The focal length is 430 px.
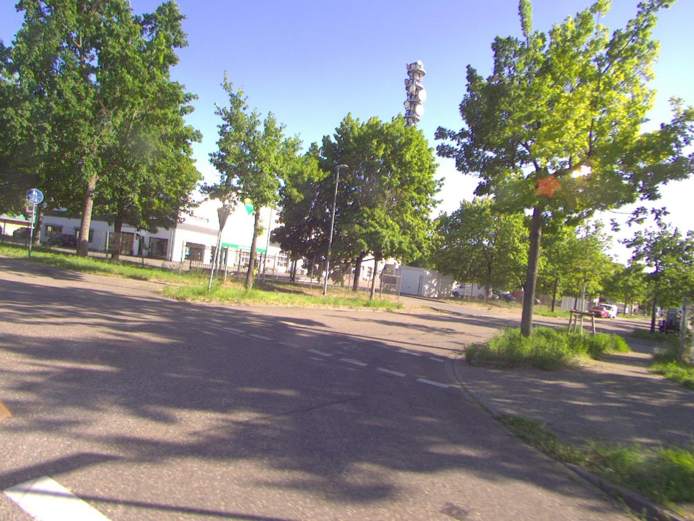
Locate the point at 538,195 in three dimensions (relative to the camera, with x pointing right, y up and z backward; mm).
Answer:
(3856, 1256, -8851)

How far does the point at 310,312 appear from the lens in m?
15.3

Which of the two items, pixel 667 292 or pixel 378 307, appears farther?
pixel 378 307

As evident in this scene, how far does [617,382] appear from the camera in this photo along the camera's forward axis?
817cm

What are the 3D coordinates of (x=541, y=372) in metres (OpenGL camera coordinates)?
(3.84, -2.12, -8.55)

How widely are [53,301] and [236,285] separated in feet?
35.4

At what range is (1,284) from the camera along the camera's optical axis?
11556 mm

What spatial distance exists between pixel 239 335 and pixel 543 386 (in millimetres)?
5625

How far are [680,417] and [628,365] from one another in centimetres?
519

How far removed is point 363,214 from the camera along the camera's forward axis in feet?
71.4

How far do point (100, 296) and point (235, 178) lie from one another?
634 centimetres

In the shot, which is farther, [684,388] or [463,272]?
[463,272]

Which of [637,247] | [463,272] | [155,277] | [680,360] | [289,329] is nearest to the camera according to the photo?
[289,329]

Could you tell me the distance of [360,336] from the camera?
35.5ft

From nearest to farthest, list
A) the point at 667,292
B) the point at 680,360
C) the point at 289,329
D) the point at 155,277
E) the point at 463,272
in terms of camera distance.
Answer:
the point at 289,329 < the point at 680,360 < the point at 667,292 < the point at 155,277 < the point at 463,272

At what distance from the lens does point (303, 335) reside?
9631 millimetres

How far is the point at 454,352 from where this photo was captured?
35.0ft

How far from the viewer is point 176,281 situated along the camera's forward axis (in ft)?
58.0

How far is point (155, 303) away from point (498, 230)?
33.1 m

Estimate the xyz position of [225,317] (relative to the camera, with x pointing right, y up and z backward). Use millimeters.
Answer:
(-3141, -1410, -10888)

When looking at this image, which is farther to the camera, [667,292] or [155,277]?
[155,277]

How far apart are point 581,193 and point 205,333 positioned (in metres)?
8.15

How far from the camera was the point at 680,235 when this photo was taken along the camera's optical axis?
25.6 meters
